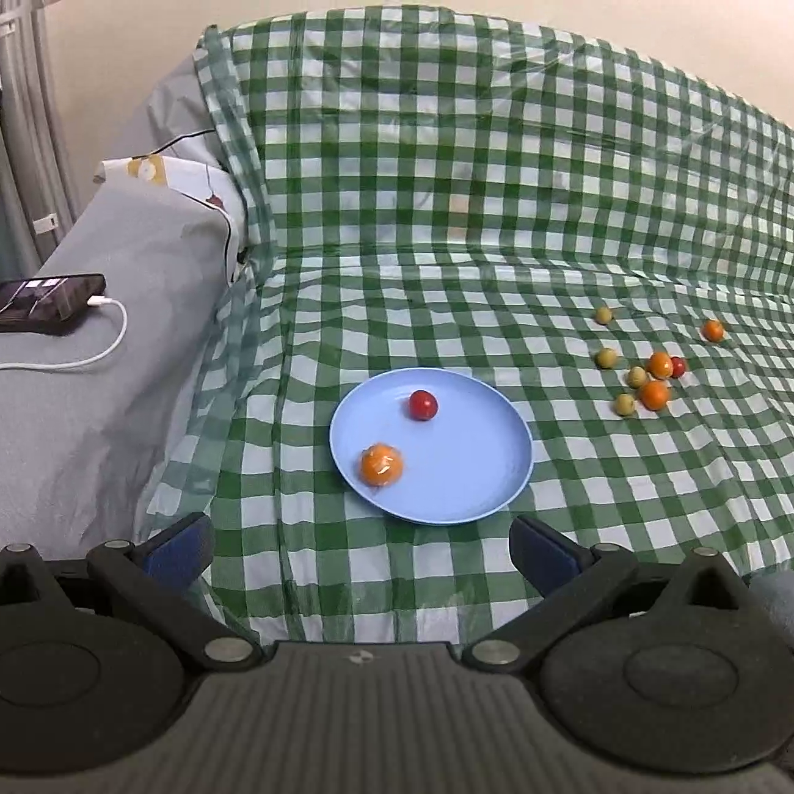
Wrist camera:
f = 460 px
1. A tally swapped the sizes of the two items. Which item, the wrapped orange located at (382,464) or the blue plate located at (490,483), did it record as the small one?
The blue plate
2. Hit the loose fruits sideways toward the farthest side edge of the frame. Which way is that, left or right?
Left
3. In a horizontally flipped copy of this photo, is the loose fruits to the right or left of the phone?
Left
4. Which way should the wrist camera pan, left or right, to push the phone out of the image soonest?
Right
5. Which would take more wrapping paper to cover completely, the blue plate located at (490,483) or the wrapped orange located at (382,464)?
The blue plate
